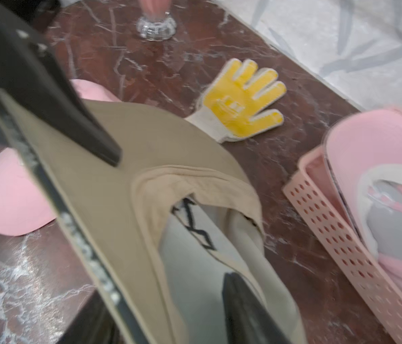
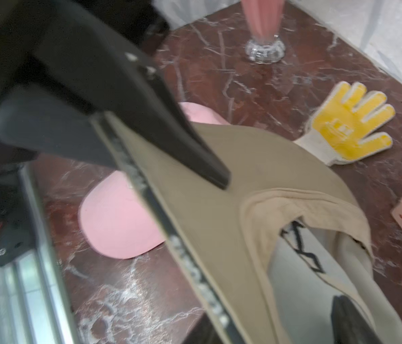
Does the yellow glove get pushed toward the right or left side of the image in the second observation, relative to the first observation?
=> right
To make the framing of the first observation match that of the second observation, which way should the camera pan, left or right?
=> left
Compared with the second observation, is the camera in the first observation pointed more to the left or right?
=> right
